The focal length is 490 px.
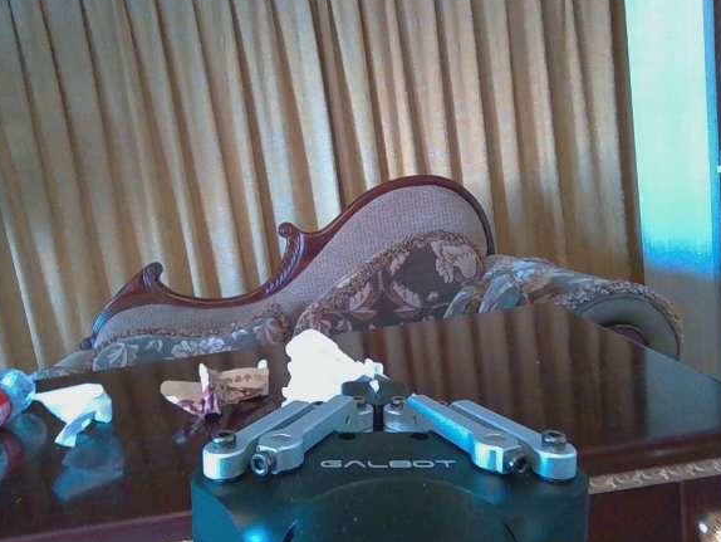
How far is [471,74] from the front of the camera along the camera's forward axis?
2.48m

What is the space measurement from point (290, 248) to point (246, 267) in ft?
1.92

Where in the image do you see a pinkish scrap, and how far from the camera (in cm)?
[231,382], 58.2 cm

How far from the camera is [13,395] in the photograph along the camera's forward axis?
61.5 cm

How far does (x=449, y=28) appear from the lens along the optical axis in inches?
96.59

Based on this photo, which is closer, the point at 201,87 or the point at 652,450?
the point at 652,450

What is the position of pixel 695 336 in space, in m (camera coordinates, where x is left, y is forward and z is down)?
(-1.312, 1.943, 0.256)

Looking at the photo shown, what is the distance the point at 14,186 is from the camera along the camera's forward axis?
93.44 inches

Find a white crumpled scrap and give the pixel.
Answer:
(322, 359)

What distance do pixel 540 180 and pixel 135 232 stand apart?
2.09 m

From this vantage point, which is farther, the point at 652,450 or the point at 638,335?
the point at 638,335

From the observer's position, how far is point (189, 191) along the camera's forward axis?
2.44 metres

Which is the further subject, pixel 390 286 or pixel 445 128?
pixel 445 128

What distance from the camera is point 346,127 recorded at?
2472 millimetres

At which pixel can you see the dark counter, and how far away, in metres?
(604,399), 0.480 metres

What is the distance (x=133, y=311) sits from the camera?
6.303 feet

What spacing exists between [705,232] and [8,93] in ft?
10.09

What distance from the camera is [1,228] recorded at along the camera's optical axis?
2.39 meters

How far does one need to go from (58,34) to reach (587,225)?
279.8 centimetres

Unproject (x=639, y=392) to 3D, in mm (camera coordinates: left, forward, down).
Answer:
(-273, 482, 119)
